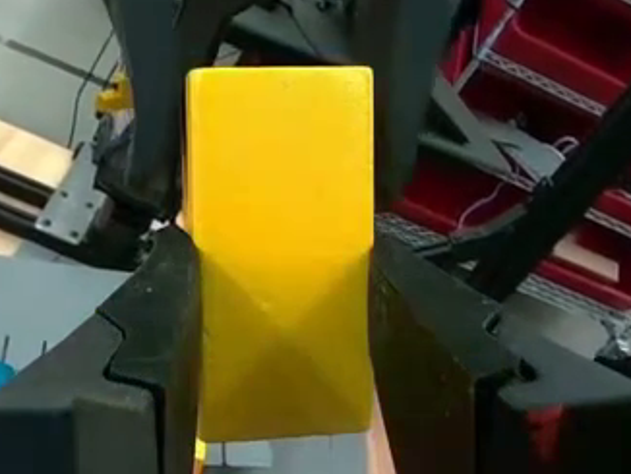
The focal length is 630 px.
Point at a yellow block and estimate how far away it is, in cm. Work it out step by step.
Location: (281, 118)
Opposite edges: (278, 68), (278, 436)
Apparent span = 436 - 68 = 368 px
Physical span ≈ 6.0 cm
Depth = focal length × physical span / apparent span = 630 × 6.0 / 368 = 10.3 cm
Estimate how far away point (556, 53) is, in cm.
208.3
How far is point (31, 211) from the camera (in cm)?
68.5
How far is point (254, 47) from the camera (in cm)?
110.5
